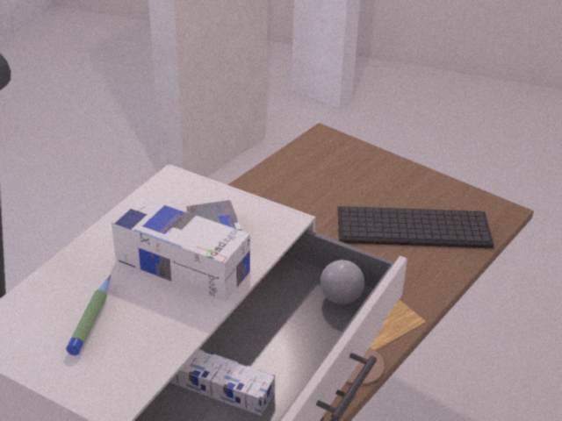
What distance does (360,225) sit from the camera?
6.465 feet

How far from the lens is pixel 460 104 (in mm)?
4247

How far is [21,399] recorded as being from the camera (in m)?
1.05

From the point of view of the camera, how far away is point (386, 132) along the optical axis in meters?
4.01

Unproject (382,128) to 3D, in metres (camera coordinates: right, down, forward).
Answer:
(0.491, -0.397, 4.044)

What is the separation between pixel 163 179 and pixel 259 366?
384 millimetres

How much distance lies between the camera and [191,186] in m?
1.38

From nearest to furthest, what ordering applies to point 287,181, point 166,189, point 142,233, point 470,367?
point 142,233
point 166,189
point 287,181
point 470,367

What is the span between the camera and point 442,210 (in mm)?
2025

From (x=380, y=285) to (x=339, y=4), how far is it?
9.428ft

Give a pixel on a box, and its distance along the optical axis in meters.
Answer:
(226,381), 1.103 meters

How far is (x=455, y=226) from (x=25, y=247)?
6.275 ft

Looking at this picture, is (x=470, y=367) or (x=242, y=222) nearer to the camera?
(x=242, y=222)

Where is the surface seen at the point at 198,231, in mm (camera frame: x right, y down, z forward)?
(-116, 30, 1165)

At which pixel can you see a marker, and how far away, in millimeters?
[88,319], 1099 millimeters

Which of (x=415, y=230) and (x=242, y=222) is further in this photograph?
(x=415, y=230)

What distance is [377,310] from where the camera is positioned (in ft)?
3.92

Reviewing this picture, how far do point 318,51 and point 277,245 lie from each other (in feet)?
9.68

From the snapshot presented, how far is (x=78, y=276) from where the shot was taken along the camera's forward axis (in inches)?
46.92
